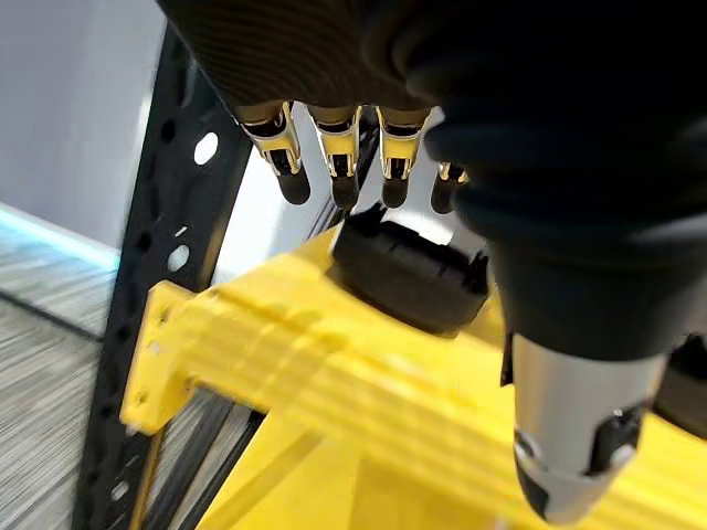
Need depth of pixel 25,491 from the camera. (Unit: cm)
58.0

Quick one: depth of pixel 229,210? (Unit: cm)
19.8

How far is pixel 331,99 from where the picture was taken? (Unit: cm)
8.7

the depth at pixel 248,369? (Unit: cm)
19.8

Need depth of pixel 338,394 from the camera. (Unit: cm)
19.2

I'd like the distance from the camera to pixel 181,138. (Unit: cm)
18.7

quick q: pixel 194,332 under 14 centimetres from the cam? Reply YES or NO.
NO

